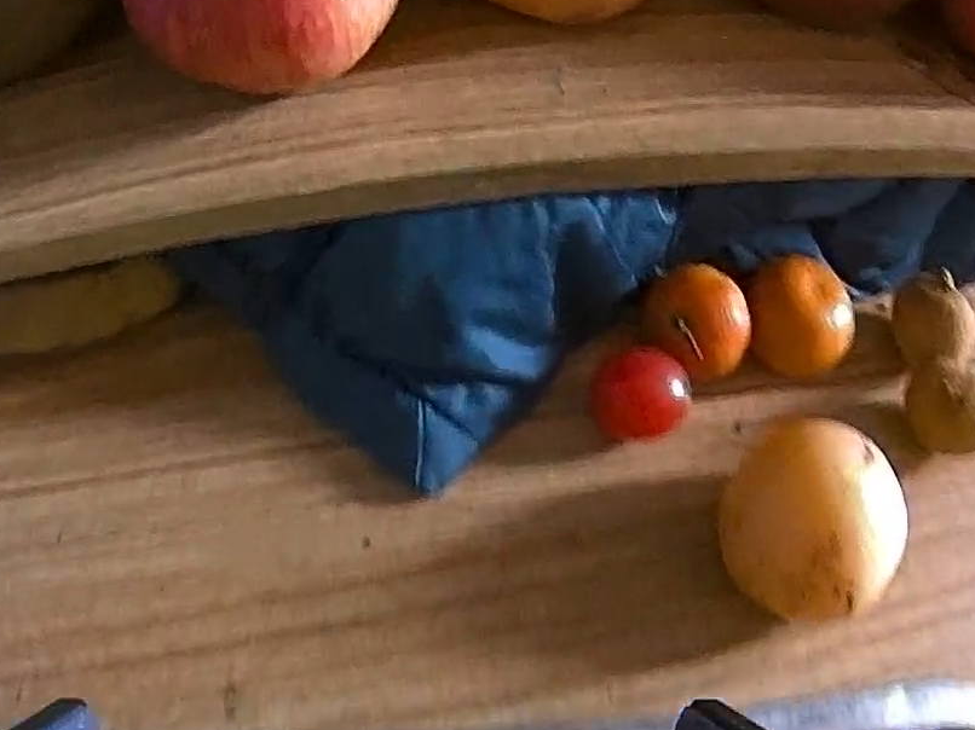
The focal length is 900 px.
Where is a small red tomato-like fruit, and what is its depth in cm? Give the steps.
Position in the image: (636, 387)
Edge pixels: (590, 397), (689, 389)
Span in pixels = sqrt((689 - 590)^2 + (397 - 389)^2) = 99 px
Actual span ≈ 2.5 cm
Depth = focal length * actual span / span in pixels = 900 * 2.5 / 99 = 22.7 cm
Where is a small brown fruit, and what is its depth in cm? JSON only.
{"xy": [953, 409], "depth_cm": 20.2}
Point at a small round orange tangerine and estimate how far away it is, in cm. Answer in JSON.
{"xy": [798, 299], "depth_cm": 21.3}
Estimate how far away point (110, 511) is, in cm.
22.6
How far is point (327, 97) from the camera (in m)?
0.193
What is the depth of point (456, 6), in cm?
20.1
